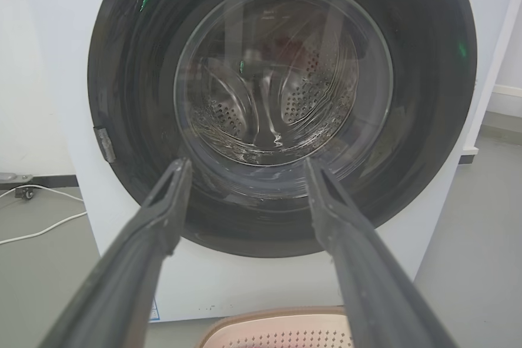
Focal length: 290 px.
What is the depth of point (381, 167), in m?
0.435
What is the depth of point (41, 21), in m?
0.321
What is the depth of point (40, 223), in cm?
90.2
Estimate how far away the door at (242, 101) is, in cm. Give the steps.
Physical size ≈ 48.7 cm
Edge pixels: (89, 101), (469, 101)
Size in pixels = 469 - 89 = 380 px
Depth = focal length * physical size / size in pixels = 290 * 48.7 / 380 = 37.2 cm
